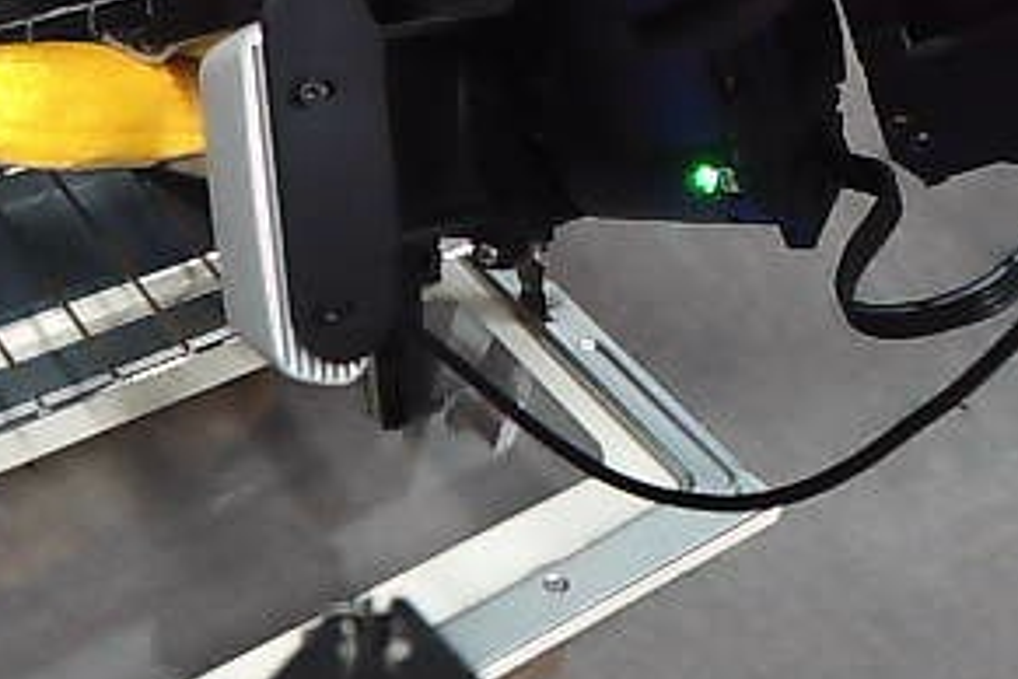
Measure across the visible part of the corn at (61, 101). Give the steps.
True size ≈ 3.1 cm
Opposite edges: (61, 40), (61, 169)
Apparent size = 169 - 40 = 129 px
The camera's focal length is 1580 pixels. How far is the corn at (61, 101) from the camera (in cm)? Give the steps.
Depth = focal length × true size / apparent size = 1580 × 3.1 / 129 = 38.0 cm
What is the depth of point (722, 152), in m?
0.31
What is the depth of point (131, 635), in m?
0.47
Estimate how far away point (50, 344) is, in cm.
48.9
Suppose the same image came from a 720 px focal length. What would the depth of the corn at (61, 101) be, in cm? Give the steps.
Depth = focal length × true size / apparent size = 720 × 3.1 / 129 = 17.3 cm
